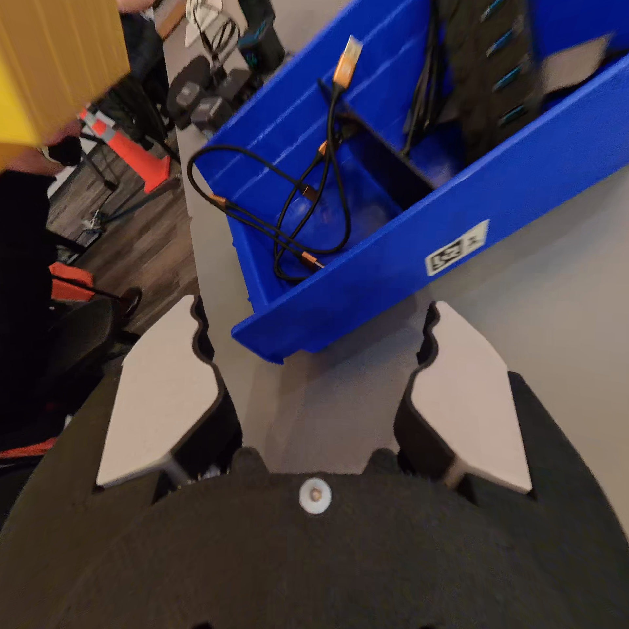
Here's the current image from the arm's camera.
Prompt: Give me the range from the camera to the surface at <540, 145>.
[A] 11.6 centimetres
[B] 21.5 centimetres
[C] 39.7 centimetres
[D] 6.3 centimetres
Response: A

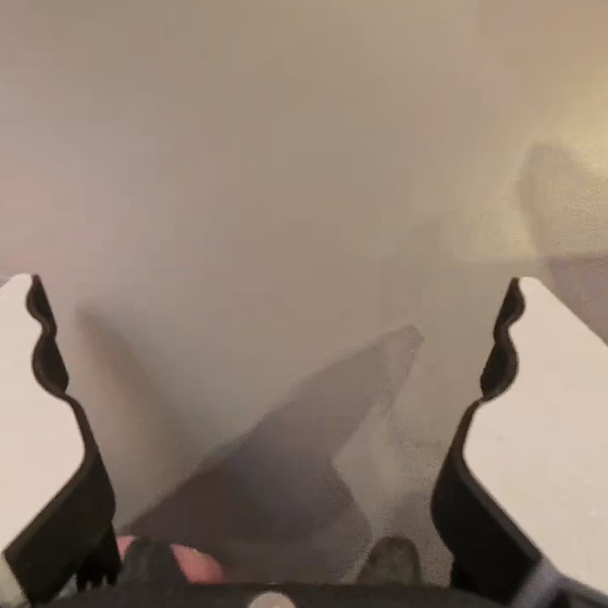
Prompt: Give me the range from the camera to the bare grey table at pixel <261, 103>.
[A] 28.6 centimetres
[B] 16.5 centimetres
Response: B

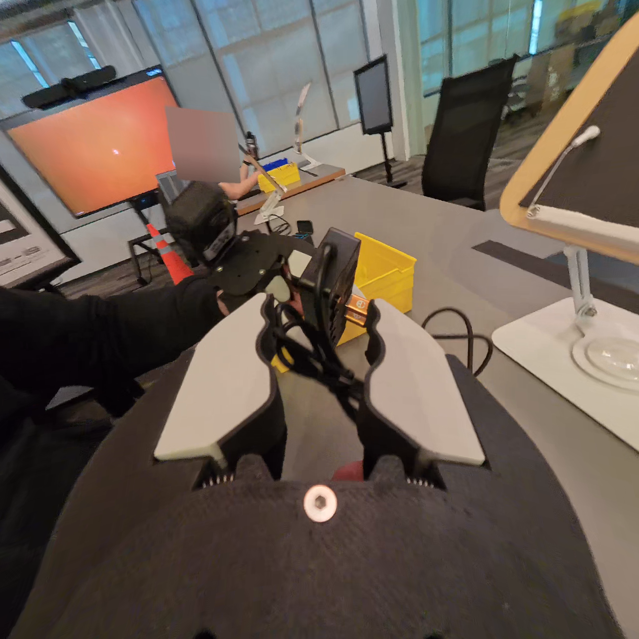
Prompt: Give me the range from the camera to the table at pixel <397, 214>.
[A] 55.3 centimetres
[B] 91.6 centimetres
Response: B

